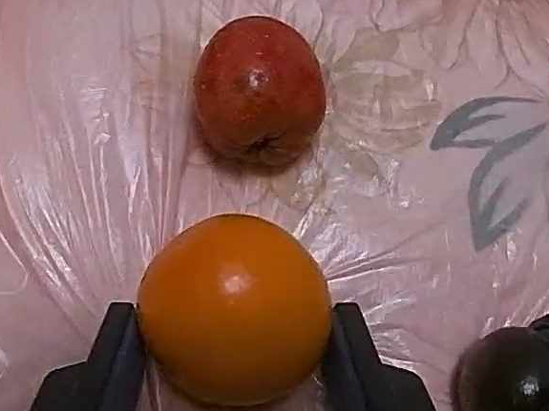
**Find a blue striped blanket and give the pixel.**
No blue striped blanket in view, so I can't say.

